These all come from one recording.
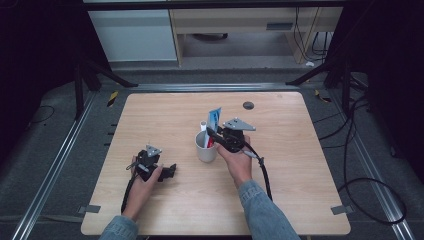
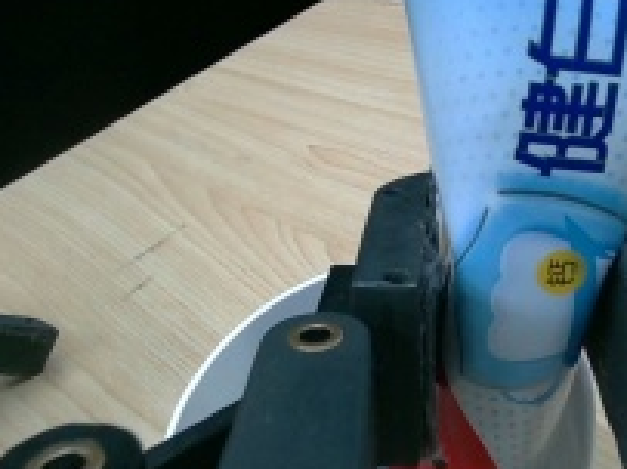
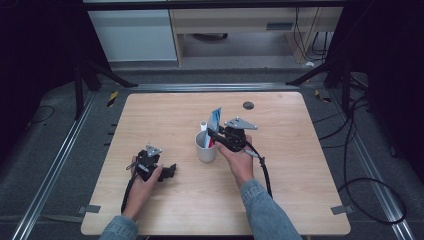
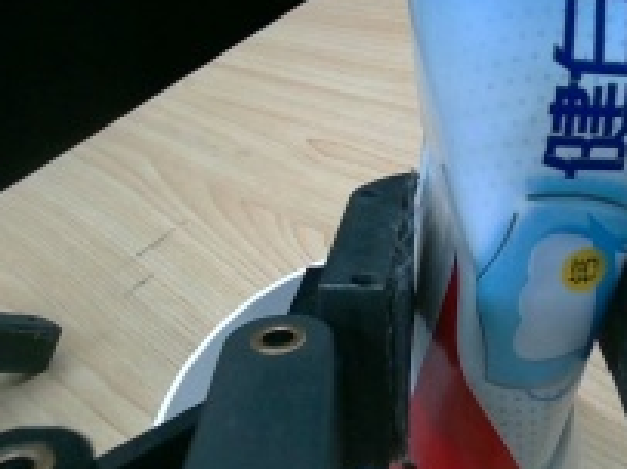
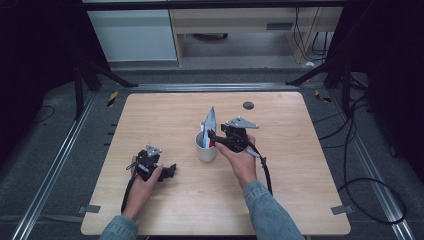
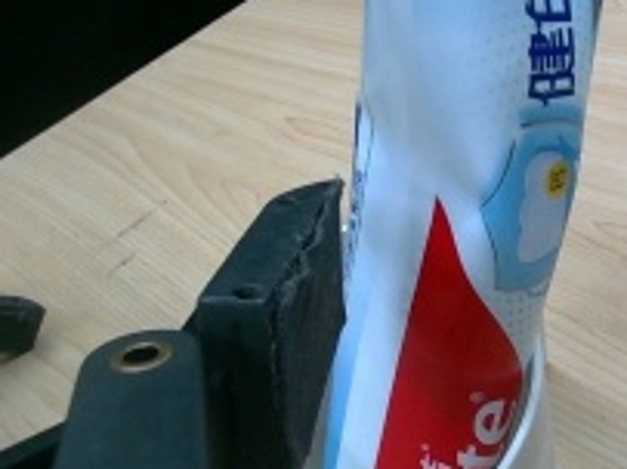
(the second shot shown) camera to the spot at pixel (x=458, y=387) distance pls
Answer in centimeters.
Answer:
Roughly 8.7 centimeters.
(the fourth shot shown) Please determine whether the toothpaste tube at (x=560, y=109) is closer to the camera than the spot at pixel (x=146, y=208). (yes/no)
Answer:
Yes
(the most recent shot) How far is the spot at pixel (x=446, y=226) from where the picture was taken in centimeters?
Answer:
Its depth is about 9.9 centimeters.
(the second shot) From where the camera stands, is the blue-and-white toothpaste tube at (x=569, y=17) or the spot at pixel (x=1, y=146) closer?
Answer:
The closer one is the blue-and-white toothpaste tube at (x=569, y=17).
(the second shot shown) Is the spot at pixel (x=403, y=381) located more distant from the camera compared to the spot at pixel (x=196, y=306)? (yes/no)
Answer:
No
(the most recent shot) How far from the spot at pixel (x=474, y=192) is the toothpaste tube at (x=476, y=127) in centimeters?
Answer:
Approximately 1.0 centimeters.
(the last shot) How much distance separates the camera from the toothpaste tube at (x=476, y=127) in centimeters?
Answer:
I'd say 9.0 centimeters.
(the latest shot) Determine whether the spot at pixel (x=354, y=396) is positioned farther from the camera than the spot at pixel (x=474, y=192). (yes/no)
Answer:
Yes
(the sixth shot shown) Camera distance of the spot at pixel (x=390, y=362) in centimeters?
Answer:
The camera is 11.1 centimeters from the spot at pixel (x=390, y=362).
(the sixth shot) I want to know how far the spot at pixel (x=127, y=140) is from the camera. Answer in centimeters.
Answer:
I'd estimate 43.1 centimeters.
